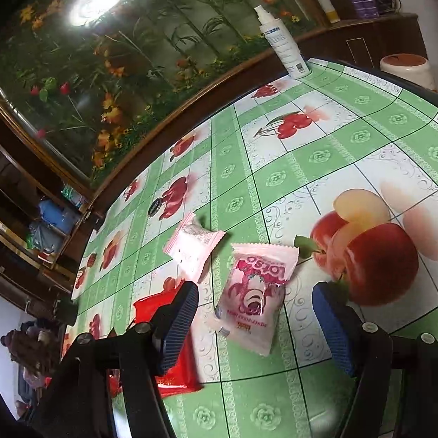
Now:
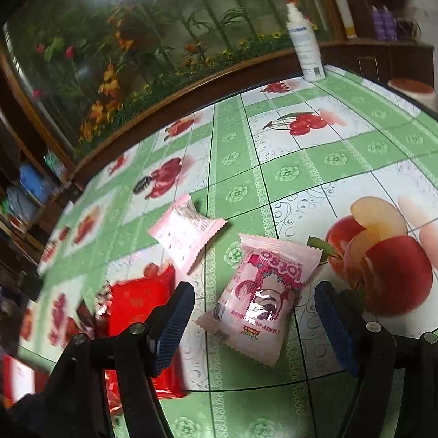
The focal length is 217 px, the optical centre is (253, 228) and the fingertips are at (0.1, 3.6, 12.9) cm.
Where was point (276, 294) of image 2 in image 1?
[259, 292]
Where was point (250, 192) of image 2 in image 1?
[246, 201]
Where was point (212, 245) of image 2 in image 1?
[217, 255]
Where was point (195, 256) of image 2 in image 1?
[202, 267]
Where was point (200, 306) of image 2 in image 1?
[209, 310]
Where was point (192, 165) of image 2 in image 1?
[196, 182]
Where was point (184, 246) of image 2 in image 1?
[193, 259]
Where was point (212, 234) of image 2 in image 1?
[214, 245]
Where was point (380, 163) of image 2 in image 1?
[362, 153]
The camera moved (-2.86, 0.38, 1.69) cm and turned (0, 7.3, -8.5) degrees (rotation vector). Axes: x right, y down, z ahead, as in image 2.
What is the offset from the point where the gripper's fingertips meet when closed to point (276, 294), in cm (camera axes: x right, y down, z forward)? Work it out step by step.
Match in image 1: (259, 292)
Lens distortion: small
With the camera's turn undone = (259, 292) rotated by (0, -7.3, 8.5) degrees = (222, 291)
Parallax in x = 222 − 276 = -54 px
Pixels from centre = 222 − 253 = -31 px
Depth = (focal length × move right − pixels from centre × move ahead) / parallax = (217 × (-2.86) − (-31) × 1.69) / (-54) = (-620.62 − (-52.39)) / (-54) = -568.23 / (-54) = 10.5 cm
Right of the camera = (x − centre x) × depth / focal length = (276 − 253) × 10.5 / 217 = 1.1 cm
Down from the camera = (y − centre y) × depth / focal length = (294 − 228) × 10.5 / 217 = 3.2 cm
Offset = (right, down, depth) − fingertips = (1.1, 3.2, 10.5) − (0.1, 3.6, 12.9) = (1.0, -0.4, -2.4) cm
Between the fingers? yes
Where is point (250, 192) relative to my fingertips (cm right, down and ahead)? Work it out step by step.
Match in image 1: (246, 201)
Lens distortion: small
With the camera's turn undone = (246, 201) rotated by (0, -7.3, 8.5) degrees = (222, 198)
Parallax in x = 222 − 250 = -28 px
Pixels from centre = 222 − 253 = -31 px
Depth = (focal length × move right − pixels from centre × move ahead) / parallax = (217 × (-2.86) − (-31) × 1.69) / (-28) = (-620.62 − (-52.39)) / (-28) = -568.23 / (-28) = 20.3 cm
Right of the camera ≈ -0.2 cm
Down from the camera ≈ -3.5 cm
Offset = (right, down, depth) − fingertips = (-0.2, -3.5, 20.3) − (0.1, 3.6, 12.9) = (-0.3, -7.1, 7.4) cm
Between the fingers? no
